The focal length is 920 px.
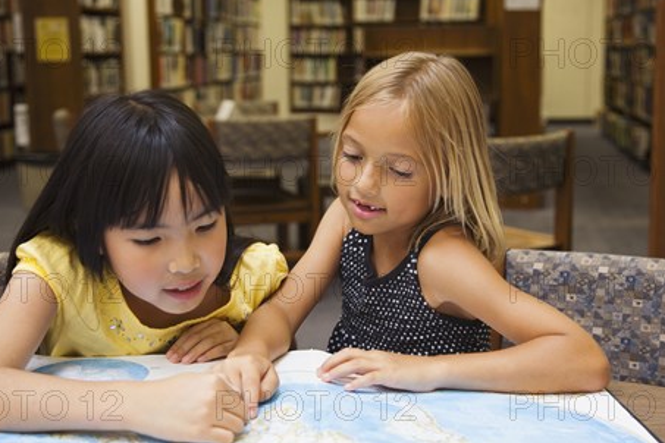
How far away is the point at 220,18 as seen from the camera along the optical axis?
8.83 meters

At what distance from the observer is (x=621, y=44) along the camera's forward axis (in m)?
9.91

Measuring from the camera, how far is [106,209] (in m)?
1.06

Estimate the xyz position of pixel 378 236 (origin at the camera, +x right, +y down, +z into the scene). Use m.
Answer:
(0.07, 0.02, 1.34)

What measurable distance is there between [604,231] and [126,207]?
454cm

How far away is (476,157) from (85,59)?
18.7 feet

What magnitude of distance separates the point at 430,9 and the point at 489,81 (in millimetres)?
3997

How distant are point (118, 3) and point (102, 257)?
553 cm

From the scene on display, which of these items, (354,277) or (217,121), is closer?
(354,277)

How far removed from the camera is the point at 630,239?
16.3ft

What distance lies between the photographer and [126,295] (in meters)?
1.21

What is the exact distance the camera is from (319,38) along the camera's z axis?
11.0 meters

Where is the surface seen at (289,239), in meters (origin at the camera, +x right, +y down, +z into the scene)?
(-0.22, 0.10, 4.80)

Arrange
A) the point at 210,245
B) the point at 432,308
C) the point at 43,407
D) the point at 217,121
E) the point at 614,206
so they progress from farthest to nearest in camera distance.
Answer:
the point at 614,206
the point at 217,121
the point at 432,308
the point at 210,245
the point at 43,407

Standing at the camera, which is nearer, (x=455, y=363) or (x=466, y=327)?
(x=455, y=363)

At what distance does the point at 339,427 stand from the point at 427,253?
15.9 inches

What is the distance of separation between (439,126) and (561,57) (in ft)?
37.7

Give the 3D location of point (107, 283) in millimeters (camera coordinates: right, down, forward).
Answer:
(-292, 81, 1201)

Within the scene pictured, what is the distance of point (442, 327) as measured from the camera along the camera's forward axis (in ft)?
4.25

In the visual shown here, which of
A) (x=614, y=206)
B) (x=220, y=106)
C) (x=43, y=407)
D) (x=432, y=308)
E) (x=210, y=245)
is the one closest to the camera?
(x=43, y=407)

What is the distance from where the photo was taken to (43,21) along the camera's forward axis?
17.2ft

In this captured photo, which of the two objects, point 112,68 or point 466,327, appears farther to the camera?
point 112,68

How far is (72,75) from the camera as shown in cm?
529
